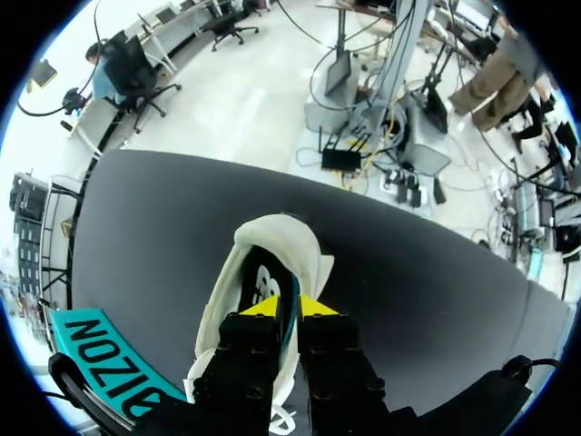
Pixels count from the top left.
**In this image, which is closer: the spot at (x=394, y=262) or the spot at (x=431, y=142)?**
Looks like the spot at (x=394, y=262).

**In this image, which is closer: the spot at (x=159, y=203) or the spot at (x=327, y=201)?**
Looks like the spot at (x=327, y=201).

**What's the camera's distance to the spot at (x=236, y=224)?**
The depth is 234 millimetres.

**What's the depth of the spot at (x=238, y=172) in this frame?**
I'd estimate 249 millimetres.

**Depth estimate for the spot at (x=343, y=226), please.**
About 218 millimetres from the camera.

